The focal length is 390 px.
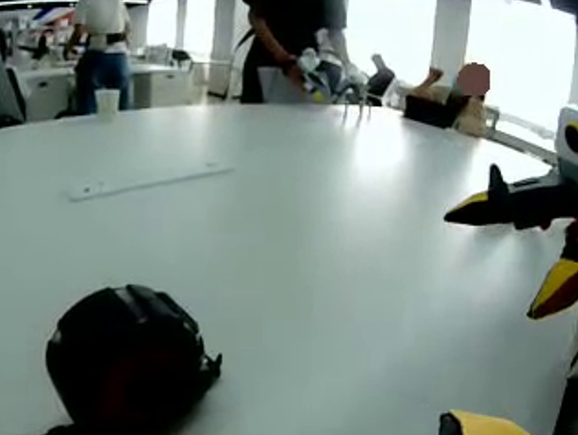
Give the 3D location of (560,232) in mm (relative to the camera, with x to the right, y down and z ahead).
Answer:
(595, 22, 687)

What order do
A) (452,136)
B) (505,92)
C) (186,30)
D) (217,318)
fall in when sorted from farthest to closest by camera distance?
(186,30), (505,92), (452,136), (217,318)

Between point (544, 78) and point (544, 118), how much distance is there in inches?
20.56

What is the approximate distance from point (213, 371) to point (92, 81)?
2.568 m

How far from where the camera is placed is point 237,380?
0.823 feet

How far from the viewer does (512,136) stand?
237.3 cm

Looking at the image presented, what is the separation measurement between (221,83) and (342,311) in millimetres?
5965

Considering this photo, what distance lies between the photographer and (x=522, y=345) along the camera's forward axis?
1.077 ft

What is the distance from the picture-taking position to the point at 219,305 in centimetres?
32.4

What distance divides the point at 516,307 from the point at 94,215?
0.529 m

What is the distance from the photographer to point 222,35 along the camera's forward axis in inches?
224.75

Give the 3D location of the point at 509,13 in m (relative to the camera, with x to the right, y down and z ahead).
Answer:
(3.026, -2.680, 4.005)

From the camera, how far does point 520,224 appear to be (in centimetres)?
28.8

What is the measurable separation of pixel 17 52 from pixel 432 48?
5557 mm

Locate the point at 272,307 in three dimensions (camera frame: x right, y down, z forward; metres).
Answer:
(-0.014, 0.079, 0.335)

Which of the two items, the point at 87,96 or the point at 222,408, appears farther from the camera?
the point at 87,96

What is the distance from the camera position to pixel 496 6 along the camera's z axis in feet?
13.405

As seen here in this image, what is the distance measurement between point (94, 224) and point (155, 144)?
396 millimetres

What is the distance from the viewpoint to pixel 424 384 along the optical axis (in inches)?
10.70

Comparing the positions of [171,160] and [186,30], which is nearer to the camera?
[171,160]

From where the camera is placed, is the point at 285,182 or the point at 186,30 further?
the point at 186,30

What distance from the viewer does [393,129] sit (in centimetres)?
142.2

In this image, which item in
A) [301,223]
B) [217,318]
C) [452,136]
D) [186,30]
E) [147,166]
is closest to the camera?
[217,318]
